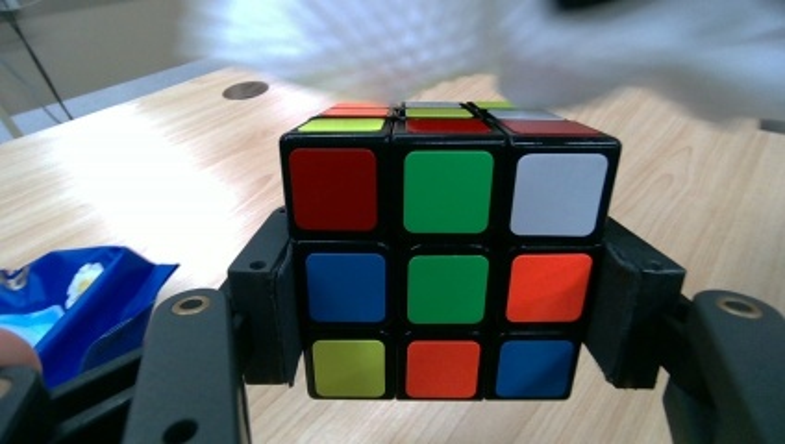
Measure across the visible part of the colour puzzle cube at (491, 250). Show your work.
True size ~ 5.8 cm
Edges: (295, 250), (600, 250)
Apparent size = 600 - 295 = 305 px
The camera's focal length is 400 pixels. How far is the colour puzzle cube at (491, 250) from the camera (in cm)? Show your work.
Distance = focal length * true size / apparent size = 400 * 5.8 / 305 = 7.6 cm
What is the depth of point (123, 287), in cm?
17.7
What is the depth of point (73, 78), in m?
1.257
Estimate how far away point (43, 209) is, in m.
0.288
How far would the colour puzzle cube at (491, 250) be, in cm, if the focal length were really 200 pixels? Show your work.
Distance = focal length * true size / apparent size = 200 * 5.8 / 305 = 3.8 cm
